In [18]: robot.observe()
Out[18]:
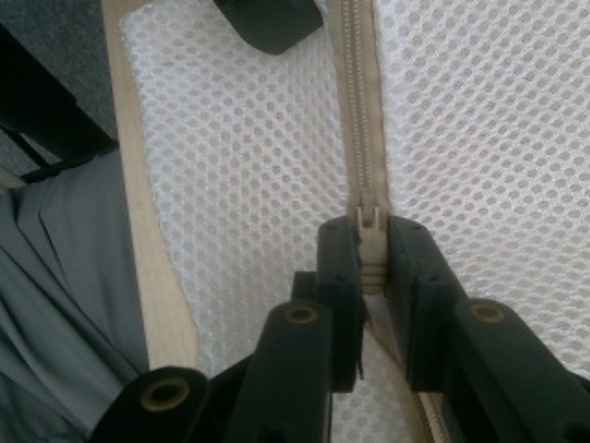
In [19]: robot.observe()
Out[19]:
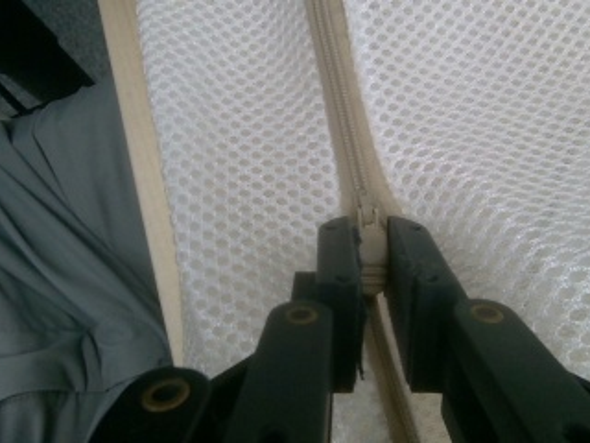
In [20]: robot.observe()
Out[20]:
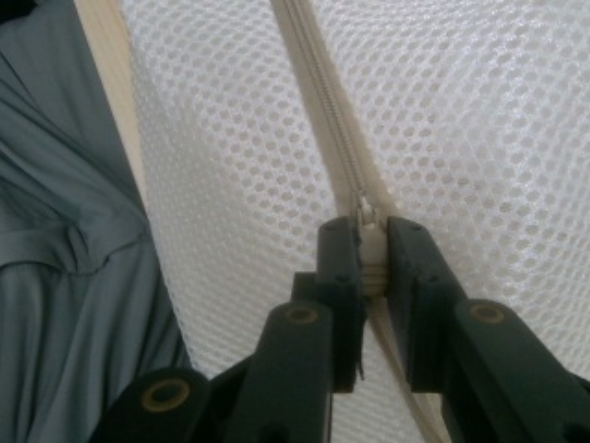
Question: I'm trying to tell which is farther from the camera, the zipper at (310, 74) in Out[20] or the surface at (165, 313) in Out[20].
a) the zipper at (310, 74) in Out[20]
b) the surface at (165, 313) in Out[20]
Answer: b

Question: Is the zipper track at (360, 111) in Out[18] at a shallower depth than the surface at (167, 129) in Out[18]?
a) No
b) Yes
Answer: b

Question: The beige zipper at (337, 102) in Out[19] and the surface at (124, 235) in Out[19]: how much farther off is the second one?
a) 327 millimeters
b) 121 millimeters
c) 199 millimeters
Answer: b

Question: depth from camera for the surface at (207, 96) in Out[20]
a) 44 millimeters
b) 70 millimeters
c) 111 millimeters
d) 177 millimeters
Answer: c

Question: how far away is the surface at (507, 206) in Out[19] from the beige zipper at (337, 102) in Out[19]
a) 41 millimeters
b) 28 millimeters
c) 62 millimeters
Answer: c

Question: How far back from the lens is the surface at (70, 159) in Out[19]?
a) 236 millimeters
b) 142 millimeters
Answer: a

